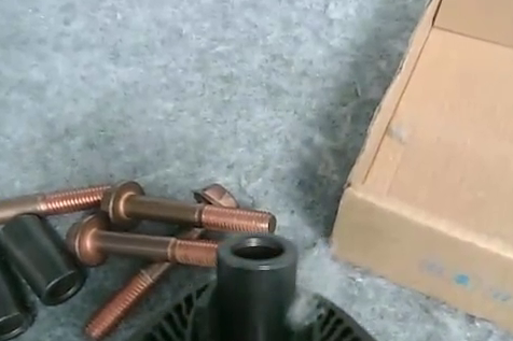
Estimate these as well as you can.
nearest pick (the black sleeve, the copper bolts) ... The black sleeve
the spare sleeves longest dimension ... 4 centimeters
